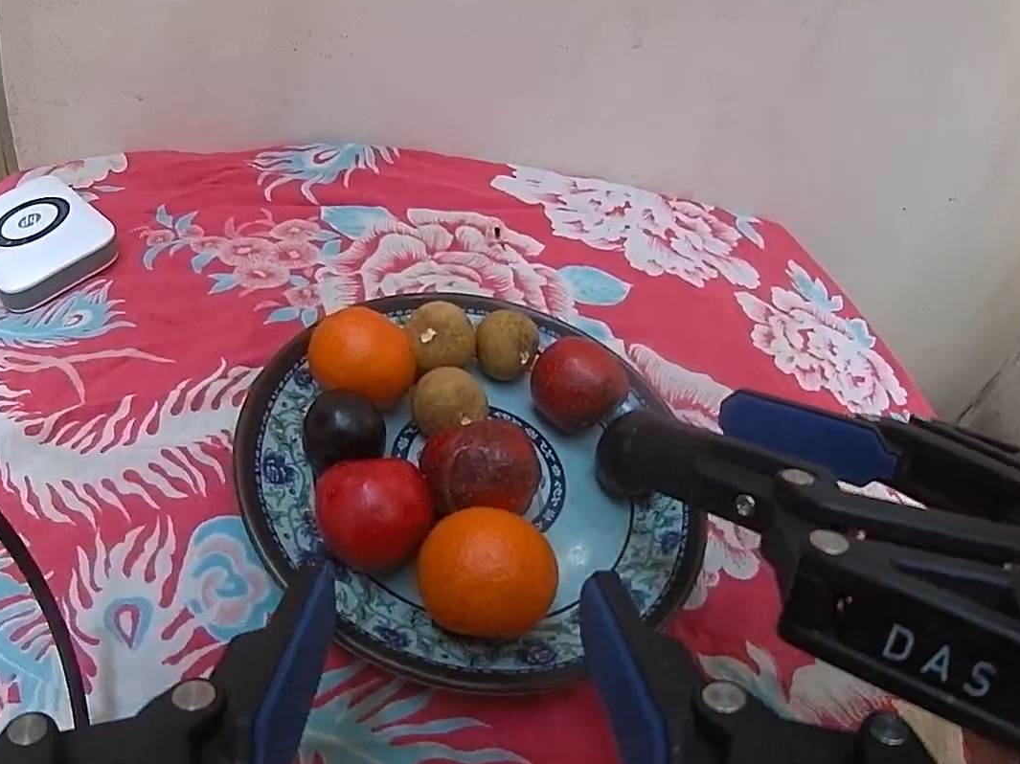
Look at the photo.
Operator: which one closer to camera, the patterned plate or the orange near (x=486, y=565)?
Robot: orange
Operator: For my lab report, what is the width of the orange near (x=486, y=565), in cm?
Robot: 3.3
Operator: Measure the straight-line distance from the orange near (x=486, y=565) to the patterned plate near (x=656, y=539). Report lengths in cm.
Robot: 7.4
